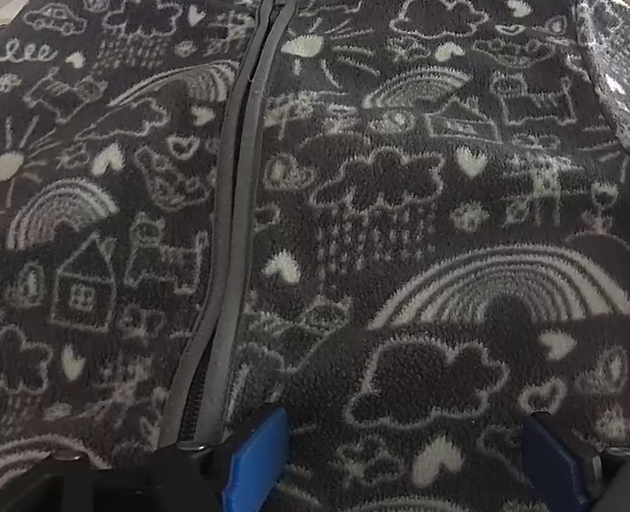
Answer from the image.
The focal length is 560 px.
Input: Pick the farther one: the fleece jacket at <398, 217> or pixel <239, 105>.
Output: Pixel <239, 105>.
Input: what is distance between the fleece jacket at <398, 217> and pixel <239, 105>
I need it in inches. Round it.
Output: Around 3 in.
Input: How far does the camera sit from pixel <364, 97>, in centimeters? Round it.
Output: Around 22 cm.
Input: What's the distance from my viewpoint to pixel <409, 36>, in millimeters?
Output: Around 235 mm.
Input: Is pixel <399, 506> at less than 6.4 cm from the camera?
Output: Nope.
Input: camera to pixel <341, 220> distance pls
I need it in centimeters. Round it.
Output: Around 19 cm.
